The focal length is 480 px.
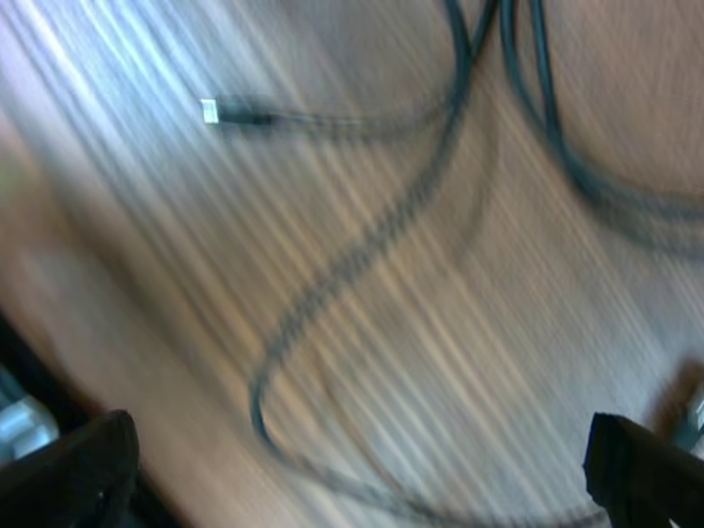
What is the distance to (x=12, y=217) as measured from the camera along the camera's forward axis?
238mm

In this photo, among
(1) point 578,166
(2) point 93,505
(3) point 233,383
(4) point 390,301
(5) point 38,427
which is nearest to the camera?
(2) point 93,505

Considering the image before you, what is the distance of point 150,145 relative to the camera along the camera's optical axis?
19.9 centimetres

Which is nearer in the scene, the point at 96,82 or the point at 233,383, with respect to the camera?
the point at 96,82

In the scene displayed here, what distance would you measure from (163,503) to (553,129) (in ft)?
0.94

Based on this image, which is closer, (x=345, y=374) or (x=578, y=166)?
(x=578, y=166)

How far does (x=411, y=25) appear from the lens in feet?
0.50

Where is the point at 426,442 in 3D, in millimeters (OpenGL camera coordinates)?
(33, -79, -209)

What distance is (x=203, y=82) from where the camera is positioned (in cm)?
18.2

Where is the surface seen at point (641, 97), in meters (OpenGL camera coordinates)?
(0.088, 0.051, -0.140)

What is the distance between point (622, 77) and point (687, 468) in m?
0.12

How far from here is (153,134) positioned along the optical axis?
197 mm

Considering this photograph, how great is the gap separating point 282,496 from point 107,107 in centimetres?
20.3

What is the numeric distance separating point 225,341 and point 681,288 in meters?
0.18

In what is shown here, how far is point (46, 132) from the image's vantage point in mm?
213

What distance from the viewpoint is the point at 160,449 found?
0.872 feet

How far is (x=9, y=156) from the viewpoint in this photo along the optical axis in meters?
0.22

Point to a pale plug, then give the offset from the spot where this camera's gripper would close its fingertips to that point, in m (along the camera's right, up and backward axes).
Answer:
(210, 109), offset (-0.058, 0.094, -0.090)
